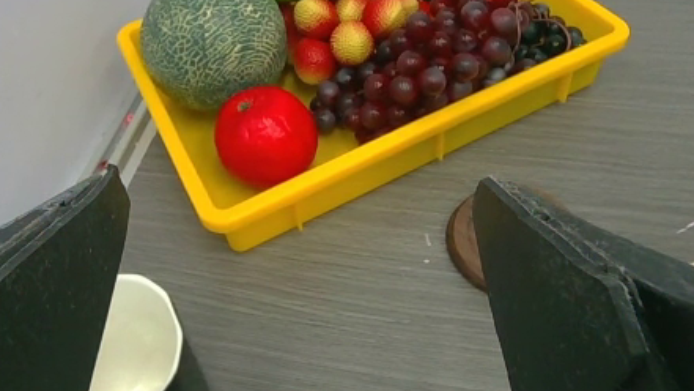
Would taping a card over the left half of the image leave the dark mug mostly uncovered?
No

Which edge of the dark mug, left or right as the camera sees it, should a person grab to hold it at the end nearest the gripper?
Right

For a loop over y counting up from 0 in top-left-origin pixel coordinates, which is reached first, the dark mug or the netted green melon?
The netted green melon

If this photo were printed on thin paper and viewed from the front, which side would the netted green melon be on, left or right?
Left

